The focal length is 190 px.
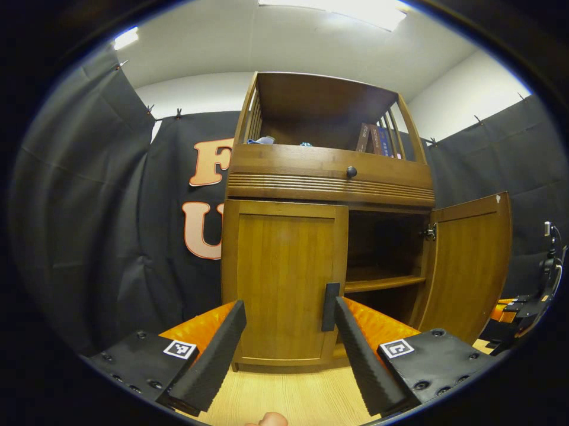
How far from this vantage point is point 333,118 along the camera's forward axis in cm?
81.7

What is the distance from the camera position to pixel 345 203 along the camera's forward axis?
419 millimetres

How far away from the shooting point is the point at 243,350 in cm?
36.3

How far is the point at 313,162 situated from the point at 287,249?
0.776 ft

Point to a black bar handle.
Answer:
[331, 306]

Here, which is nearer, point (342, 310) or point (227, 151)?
point (342, 310)

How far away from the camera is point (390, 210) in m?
0.424

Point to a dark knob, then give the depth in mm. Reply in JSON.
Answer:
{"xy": [351, 172], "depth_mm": 412}

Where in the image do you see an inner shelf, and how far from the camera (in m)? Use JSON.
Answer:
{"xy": [383, 283], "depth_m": 0.409}

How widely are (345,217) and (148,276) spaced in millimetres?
970

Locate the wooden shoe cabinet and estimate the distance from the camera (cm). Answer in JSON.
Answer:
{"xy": [327, 177], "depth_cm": 42.3}

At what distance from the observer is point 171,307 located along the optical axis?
0.804m

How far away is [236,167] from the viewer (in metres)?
0.423

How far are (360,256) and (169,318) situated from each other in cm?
108.0

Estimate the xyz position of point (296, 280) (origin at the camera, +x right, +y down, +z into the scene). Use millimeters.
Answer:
(25, 169, 394)

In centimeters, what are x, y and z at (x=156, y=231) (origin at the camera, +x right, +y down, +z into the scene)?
(-68.3, 10.8, 84.3)

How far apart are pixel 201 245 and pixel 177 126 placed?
875 millimetres

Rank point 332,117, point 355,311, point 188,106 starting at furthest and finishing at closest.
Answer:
point 188,106 → point 332,117 → point 355,311

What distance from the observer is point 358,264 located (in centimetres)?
71.8

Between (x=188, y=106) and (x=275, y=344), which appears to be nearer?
(x=275, y=344)

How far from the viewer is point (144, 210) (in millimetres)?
795
